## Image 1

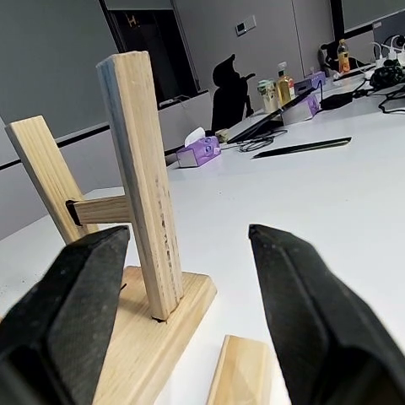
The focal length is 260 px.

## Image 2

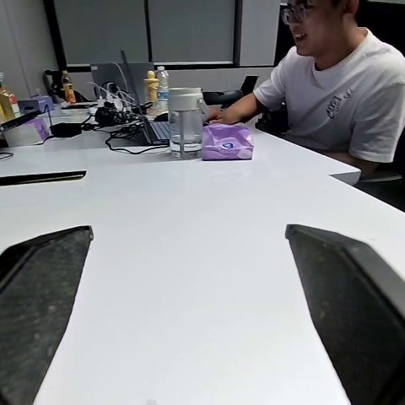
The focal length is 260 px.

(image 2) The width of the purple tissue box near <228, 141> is 0.11 m.
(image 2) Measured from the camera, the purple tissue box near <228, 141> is 0.59 m away.
